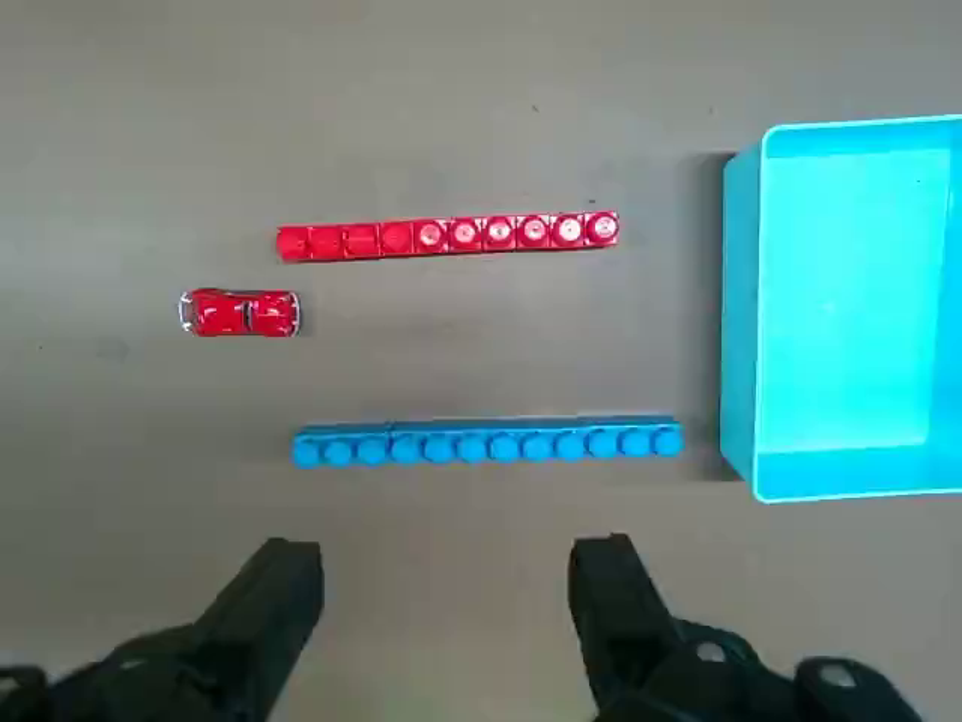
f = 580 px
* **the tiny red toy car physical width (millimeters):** 42
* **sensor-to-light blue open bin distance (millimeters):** 541
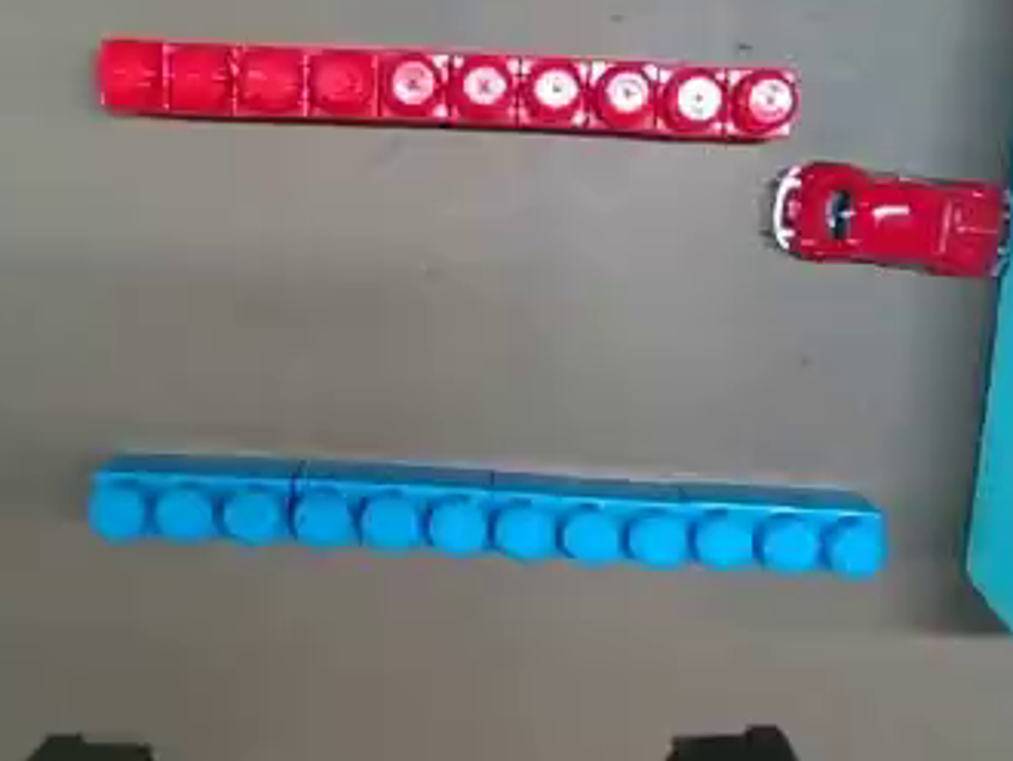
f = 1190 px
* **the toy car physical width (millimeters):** 43
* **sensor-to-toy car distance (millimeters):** 558
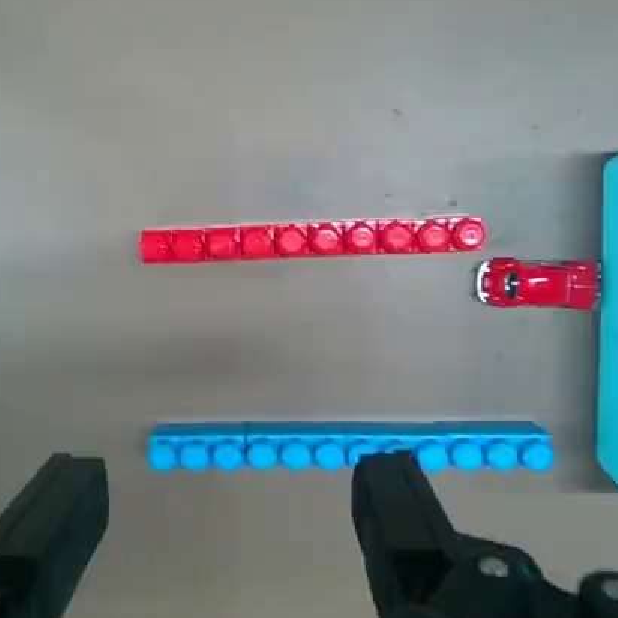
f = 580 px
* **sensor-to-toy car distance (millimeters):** 532
